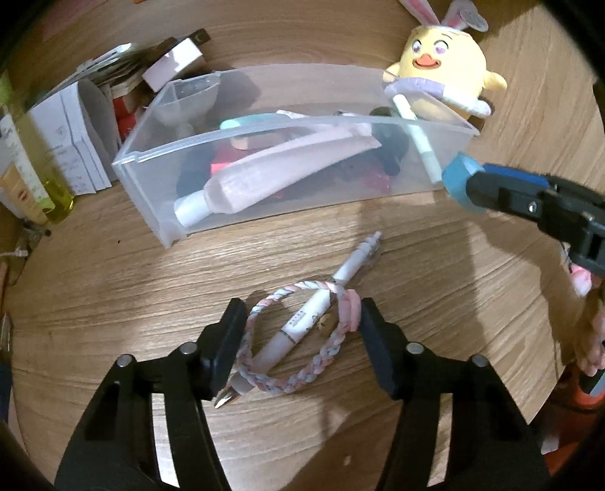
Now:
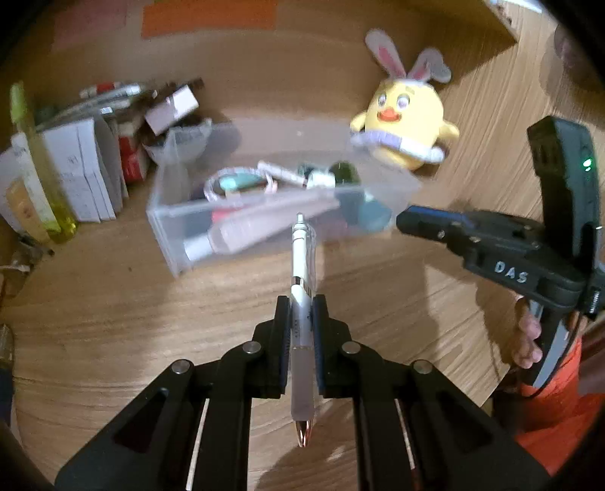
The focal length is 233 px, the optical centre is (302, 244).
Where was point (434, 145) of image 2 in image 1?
[479, 97]
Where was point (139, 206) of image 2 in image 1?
hidden
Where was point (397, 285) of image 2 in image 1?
[454, 258]
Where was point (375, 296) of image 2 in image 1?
[427, 272]
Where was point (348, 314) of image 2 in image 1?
[393, 297]
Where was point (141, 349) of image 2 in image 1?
[122, 339]
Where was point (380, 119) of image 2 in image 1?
[417, 66]
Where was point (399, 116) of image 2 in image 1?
[438, 62]
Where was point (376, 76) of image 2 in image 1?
[405, 27]
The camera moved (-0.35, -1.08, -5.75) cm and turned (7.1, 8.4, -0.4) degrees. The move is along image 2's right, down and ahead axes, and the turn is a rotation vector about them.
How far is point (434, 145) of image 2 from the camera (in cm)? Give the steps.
Match in image 1: (479, 97)
Lens distortion: too large to triangulate
Estimated depth ≈ 34.5 cm
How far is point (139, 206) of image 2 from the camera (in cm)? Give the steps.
Match in image 1: hidden, so can't triangulate
Estimated depth ≈ 24.2 cm
